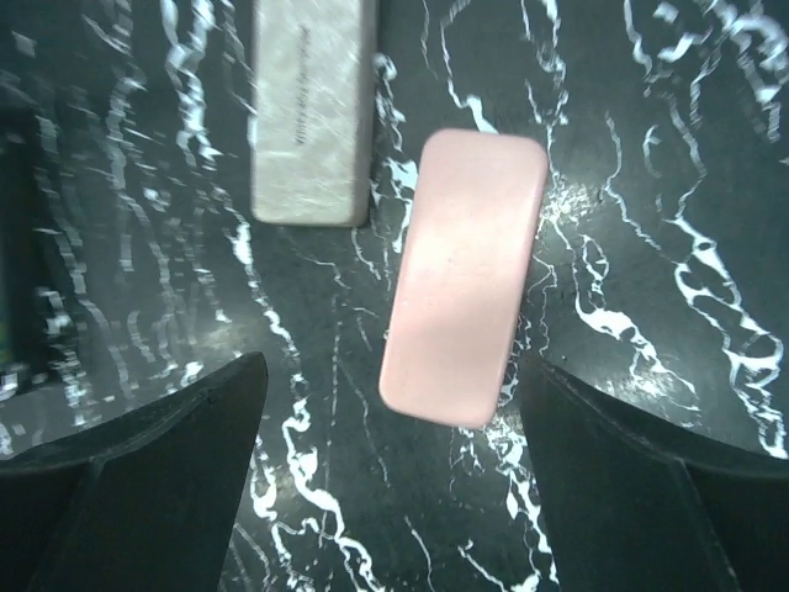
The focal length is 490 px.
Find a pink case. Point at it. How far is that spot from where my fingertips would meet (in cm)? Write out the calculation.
Where the fingertips would meet: pixel (390, 365), depth ≈ 14.9 cm
Pink case: pixel (481, 185), depth ≈ 25.4 cm
Ahead = object depth - fingertip depth = 25.4 - 14.9 = 10.5 cm
Right of the fingertips ≈ 4.7 cm
Down from the fingertips ≈ -8.0 cm
Straight-line distance = √(ahead² + right² + down²) = √(10.5² + 4.7² + (-8.0)²) = 14.0 cm
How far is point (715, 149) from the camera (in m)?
0.258
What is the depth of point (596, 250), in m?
0.277
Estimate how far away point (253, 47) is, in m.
0.323
